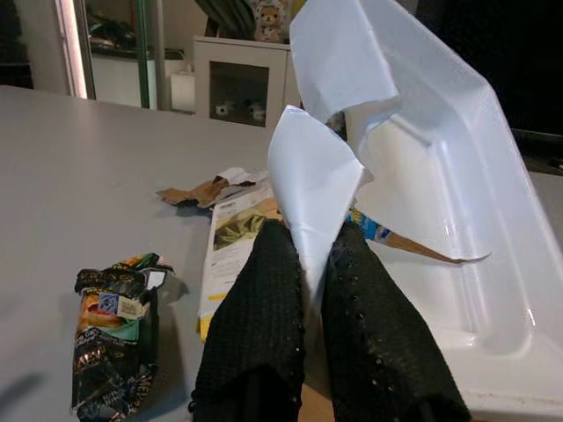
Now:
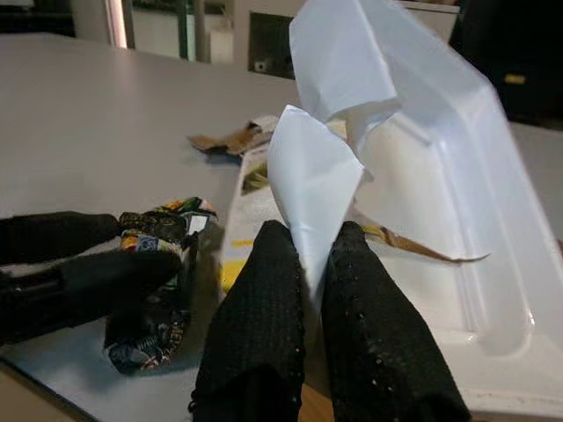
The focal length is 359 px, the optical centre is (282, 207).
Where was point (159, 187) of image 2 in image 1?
[123, 240]
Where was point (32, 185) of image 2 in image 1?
out of view
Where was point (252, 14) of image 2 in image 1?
[210, 63]
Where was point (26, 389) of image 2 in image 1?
out of view
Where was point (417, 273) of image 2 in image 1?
hidden
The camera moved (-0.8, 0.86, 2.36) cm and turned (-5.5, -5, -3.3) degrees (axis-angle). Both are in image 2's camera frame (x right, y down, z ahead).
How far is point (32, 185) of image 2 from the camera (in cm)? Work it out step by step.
In image 1: out of view, so can't triangulate
Depth by eye ≈ 30.0 cm
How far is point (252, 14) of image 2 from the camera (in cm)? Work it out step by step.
In image 1: (210, 63)
Lens distortion: small
Corrected for the turn = (210, 63) rotated by (5.5, 5, 3.3) degrees = (249, 20)
Disparity in y = 20 - 14 = 6 px, too small to triangulate
Depth by eye ≈ 115.8 cm
